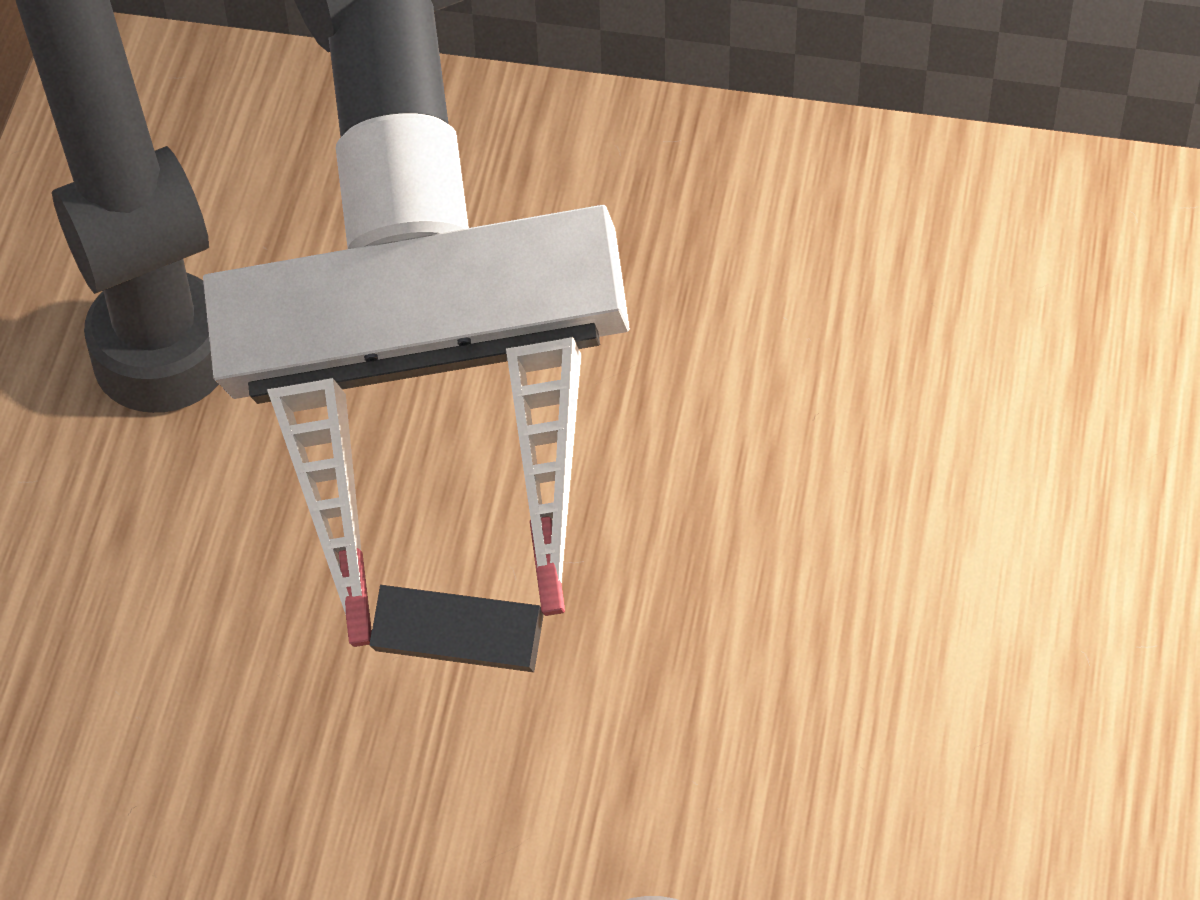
- measured distance the block seen at (457,628) to pixel (344,647) (feet): 1.1
- the block seen at (457,628) vs pixel (486,53) farther: pixel (486,53)
- depth separation pixel (366,638) to pixel (566,729) (feet): 0.9
- z offset pixel (1028,714) from pixel (596,276) (feet): 0.9
